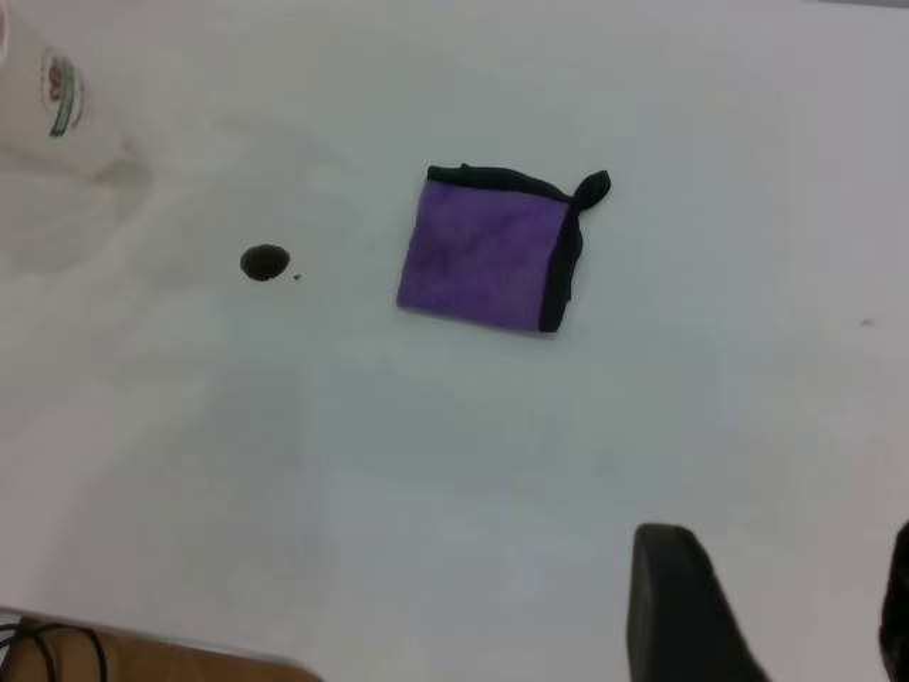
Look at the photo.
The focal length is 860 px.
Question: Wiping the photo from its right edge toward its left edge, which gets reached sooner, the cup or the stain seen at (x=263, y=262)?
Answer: the stain

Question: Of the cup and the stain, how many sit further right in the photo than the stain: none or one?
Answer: none

